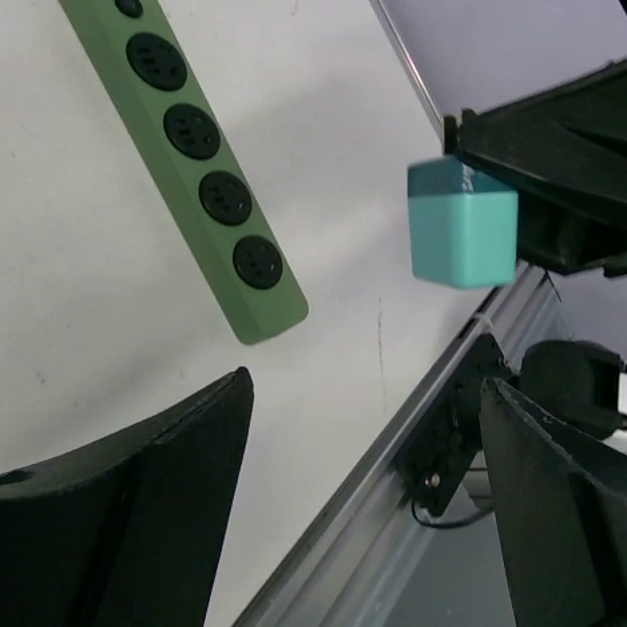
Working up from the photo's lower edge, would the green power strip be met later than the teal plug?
yes
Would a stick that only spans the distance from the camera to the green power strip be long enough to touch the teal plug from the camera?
yes
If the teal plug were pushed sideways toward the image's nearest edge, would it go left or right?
right
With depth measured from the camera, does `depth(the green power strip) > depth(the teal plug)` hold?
yes
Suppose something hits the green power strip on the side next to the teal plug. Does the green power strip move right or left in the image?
left
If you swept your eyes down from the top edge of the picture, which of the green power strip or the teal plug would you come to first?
the green power strip
